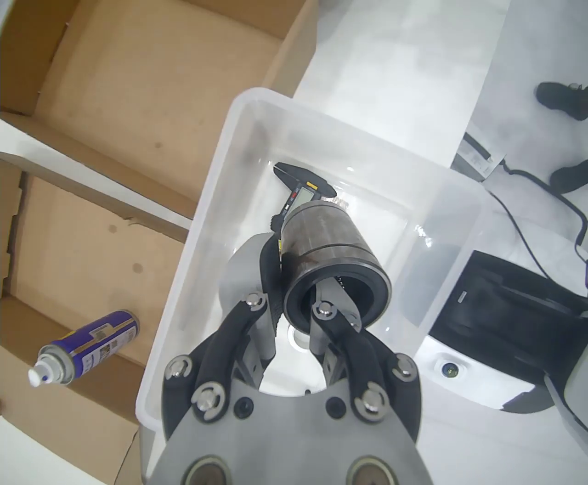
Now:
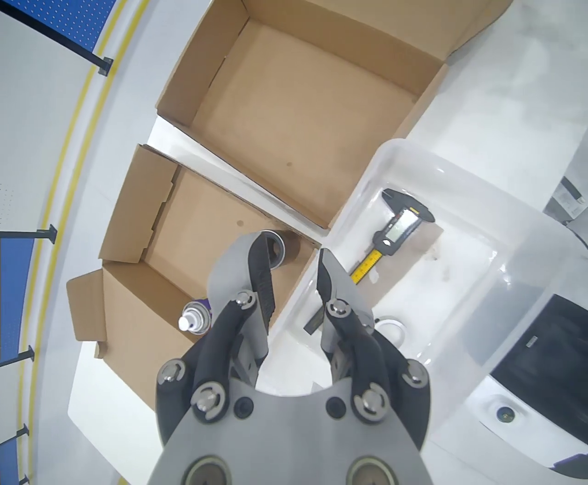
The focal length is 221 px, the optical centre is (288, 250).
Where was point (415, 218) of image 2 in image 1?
[313, 194]
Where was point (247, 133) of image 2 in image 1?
[101, 112]
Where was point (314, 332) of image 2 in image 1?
hidden
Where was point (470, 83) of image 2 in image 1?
[355, 29]
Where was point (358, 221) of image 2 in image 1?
[252, 206]
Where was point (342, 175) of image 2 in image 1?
hidden
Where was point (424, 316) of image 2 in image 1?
hidden
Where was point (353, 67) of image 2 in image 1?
[219, 18]
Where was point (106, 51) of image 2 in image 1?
out of view
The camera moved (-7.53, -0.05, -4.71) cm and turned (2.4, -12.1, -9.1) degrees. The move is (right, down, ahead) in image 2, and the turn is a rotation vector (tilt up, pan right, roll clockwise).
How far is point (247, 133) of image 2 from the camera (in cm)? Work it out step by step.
In image 1: (101, 112)
Lens distortion: too large to triangulate
Depth by eye ≈ 34.2 cm
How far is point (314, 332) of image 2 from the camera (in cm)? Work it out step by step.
In image 1: hidden, so can't triangulate
Depth by eye ≈ 32.6 cm
